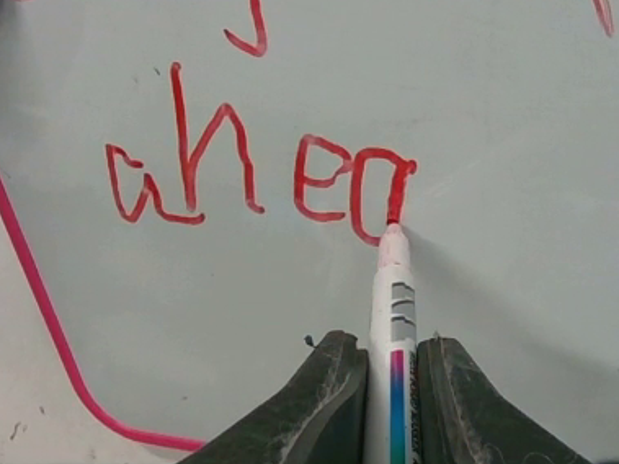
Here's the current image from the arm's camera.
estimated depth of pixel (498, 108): 7 inches.
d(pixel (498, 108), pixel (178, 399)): 7 inches.
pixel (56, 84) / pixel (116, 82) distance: 1 inch.
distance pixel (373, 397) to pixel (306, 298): 4 inches.
